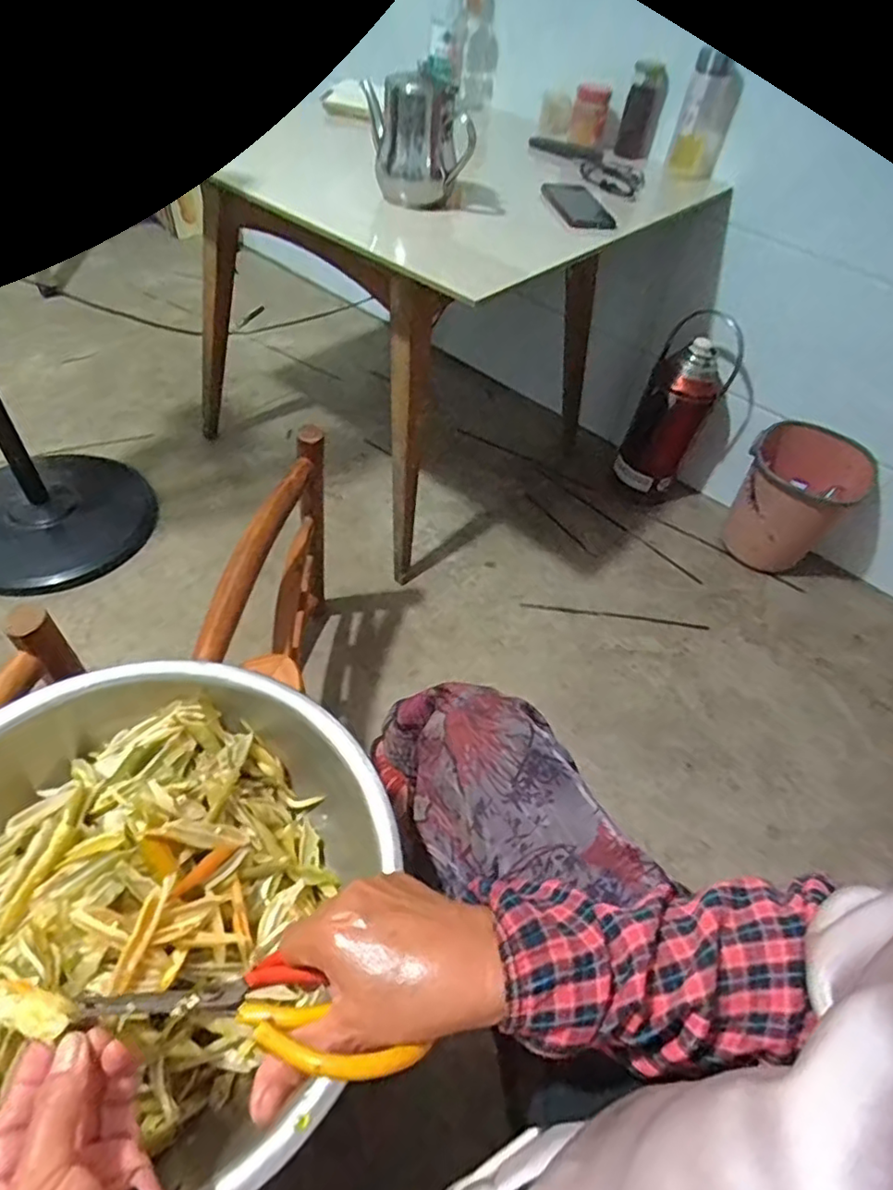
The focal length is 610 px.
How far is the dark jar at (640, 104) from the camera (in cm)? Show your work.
Edges: (656, 61), (629, 160)
Actual size: about 19.0 cm
Apparent size = sqrt((656 - 629)^2 + (160 - 61)^2) = 103 px
Distance from the camera = focal length * actual size / apparent size = 610 * 19.0 / 103 = 112.5 cm
